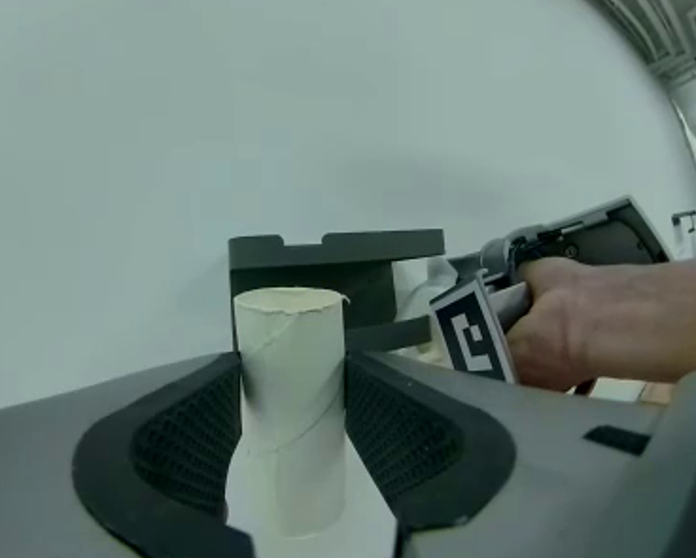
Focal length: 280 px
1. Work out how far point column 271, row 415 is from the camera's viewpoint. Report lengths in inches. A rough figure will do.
4 inches
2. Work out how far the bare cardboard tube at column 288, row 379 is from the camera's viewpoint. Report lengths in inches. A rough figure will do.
4 inches
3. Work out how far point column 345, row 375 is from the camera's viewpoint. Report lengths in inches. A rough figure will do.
5 inches
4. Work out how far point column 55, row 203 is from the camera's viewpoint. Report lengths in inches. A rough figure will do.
7 inches
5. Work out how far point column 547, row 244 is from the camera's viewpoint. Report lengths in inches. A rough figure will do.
7 inches
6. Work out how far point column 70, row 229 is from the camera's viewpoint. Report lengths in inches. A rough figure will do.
7 inches
